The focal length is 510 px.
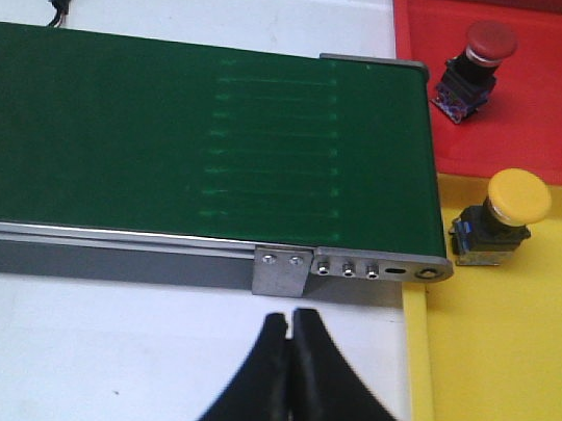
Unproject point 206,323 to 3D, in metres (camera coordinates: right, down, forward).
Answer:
(-0.048, 0.072, 0.329)

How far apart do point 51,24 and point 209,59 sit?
7.26 inches

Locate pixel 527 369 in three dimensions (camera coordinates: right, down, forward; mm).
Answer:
(157, 102, 327)

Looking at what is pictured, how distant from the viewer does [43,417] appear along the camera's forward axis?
29.5 cm

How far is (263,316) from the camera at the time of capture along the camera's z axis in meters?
0.335

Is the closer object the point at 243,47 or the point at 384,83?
the point at 384,83

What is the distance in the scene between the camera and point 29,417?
29.4 cm

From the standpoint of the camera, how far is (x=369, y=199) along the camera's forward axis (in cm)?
30.3

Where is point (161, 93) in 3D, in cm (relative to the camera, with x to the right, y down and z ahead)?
(-7.6, -7.5, 32.9)

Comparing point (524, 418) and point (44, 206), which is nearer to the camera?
point (44, 206)

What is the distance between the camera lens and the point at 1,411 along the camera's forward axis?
11.60 inches

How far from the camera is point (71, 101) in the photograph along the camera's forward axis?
0.319 meters

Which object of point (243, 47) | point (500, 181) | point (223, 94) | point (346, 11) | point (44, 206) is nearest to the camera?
point (44, 206)

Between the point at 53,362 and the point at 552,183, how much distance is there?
353 millimetres

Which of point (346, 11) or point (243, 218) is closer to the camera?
point (243, 218)

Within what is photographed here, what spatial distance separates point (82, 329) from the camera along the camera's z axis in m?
0.321

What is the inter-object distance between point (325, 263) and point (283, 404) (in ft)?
0.681

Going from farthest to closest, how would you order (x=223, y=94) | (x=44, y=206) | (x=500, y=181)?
(x=223, y=94) → (x=500, y=181) → (x=44, y=206)

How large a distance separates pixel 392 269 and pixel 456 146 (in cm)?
17.2

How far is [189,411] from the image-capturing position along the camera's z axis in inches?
11.86

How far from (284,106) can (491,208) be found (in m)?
0.143

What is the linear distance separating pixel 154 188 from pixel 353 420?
24.0 centimetres

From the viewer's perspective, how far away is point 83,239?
0.920 ft
